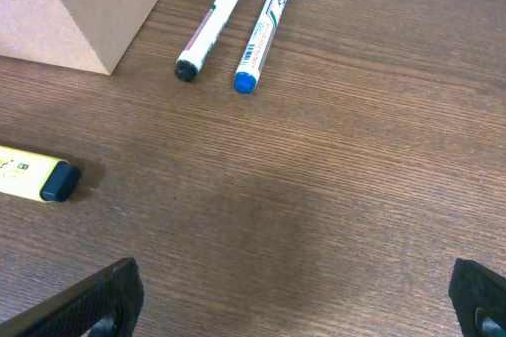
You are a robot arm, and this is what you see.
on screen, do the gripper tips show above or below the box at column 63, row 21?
Below.
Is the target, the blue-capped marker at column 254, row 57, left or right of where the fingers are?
Left.
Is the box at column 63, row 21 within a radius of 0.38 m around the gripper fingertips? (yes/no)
Yes.
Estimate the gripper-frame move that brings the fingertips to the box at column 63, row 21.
139 mm left, 65 mm up, 131 mm forward.
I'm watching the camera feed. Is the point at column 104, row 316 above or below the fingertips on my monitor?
Below.
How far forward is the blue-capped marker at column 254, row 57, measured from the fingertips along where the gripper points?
159 mm.
